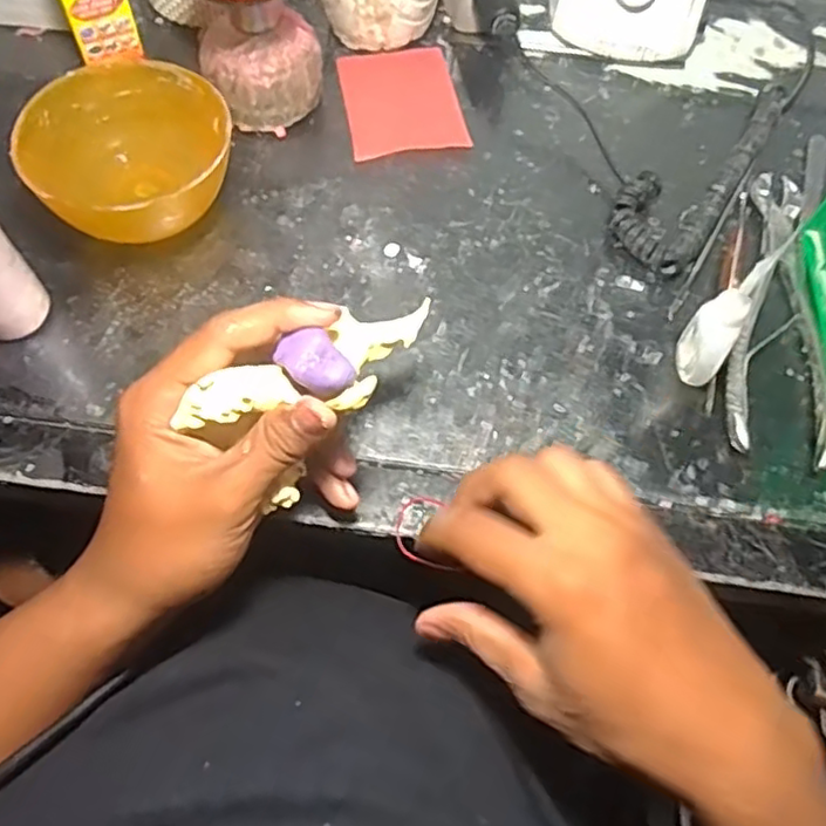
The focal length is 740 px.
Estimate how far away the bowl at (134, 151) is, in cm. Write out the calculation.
Endpoints: (9, 151), (230, 151)
True size ~ 12.7 cm
Apparent size = 230 - 9 = 221 px
Distance from the camera = focal length * true size / apparent size = 740 * 12.7 / 221 = 42.5 cm
